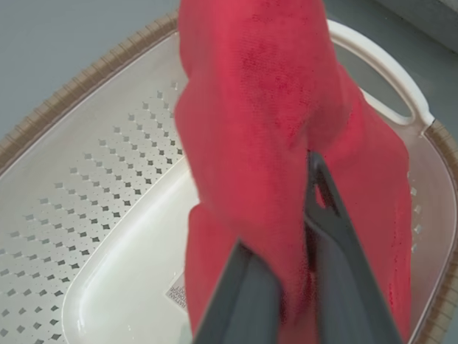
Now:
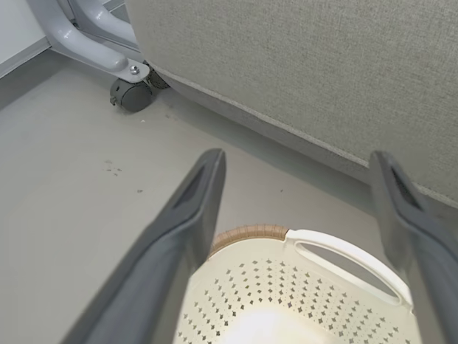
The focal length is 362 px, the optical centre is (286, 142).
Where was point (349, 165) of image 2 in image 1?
out of view
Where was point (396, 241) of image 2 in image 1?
on the gripper
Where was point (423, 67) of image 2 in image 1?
out of view
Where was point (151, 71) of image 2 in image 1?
out of view
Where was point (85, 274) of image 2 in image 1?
[50, 67]
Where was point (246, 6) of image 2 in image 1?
out of view
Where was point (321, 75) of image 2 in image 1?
out of view
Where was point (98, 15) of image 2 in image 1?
out of view
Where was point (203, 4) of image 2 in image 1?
out of view
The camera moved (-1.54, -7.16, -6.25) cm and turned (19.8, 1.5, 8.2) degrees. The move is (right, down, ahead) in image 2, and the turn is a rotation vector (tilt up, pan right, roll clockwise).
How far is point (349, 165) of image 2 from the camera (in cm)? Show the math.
Same point in image 1: out of view, so can't triangulate
Depth by eye ≈ 43.0 cm
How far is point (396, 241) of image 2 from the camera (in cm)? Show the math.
Same point in image 1: it moves with the camera, so can't triangulate
Depth by eye ≈ 8.6 cm
